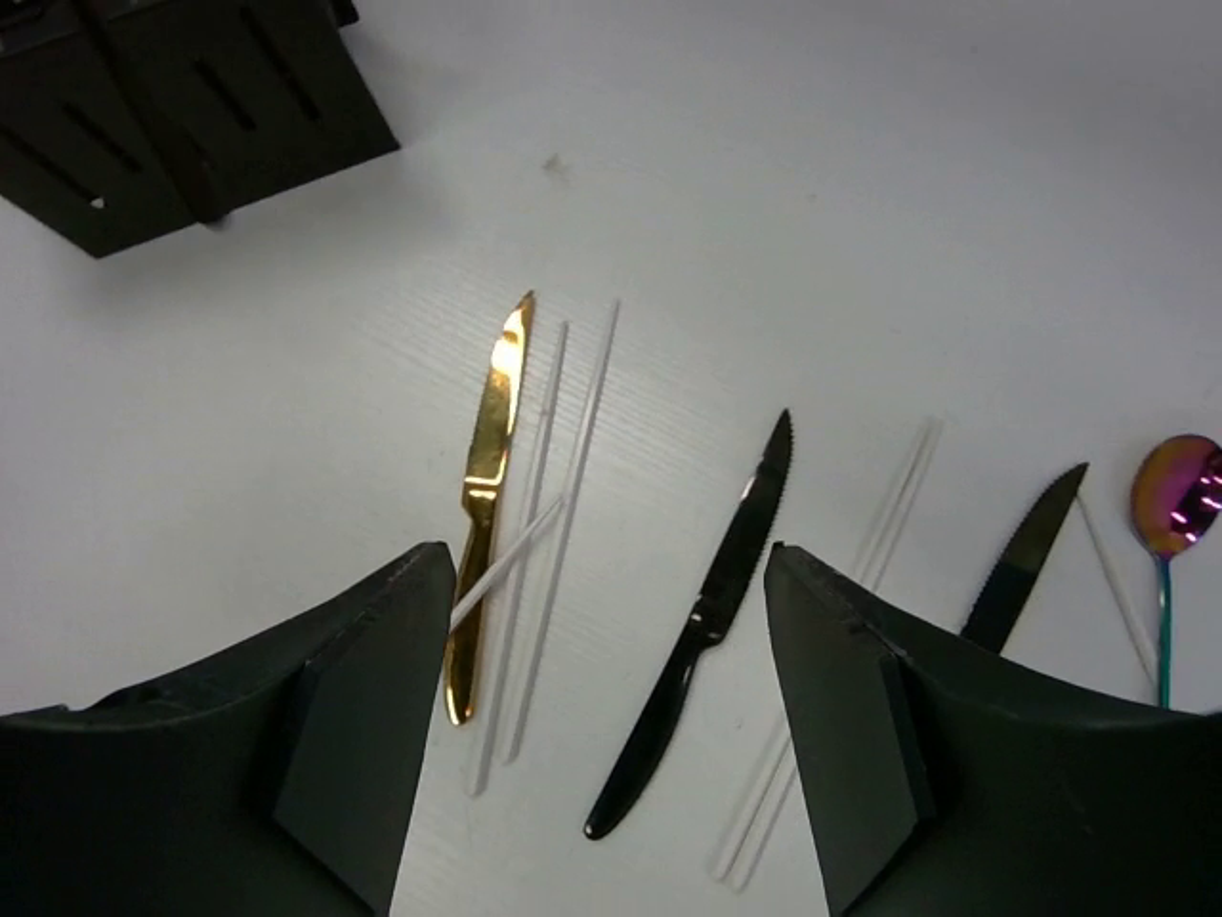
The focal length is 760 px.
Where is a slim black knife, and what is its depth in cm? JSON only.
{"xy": [697, 631], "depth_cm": 34.4}
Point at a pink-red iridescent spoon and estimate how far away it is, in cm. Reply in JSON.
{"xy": [1180, 493], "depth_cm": 32.5}
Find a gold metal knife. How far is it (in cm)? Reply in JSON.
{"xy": [487, 478], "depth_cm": 37.2}
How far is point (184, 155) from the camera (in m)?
0.378
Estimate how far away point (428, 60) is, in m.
0.442
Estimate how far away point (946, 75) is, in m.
0.411
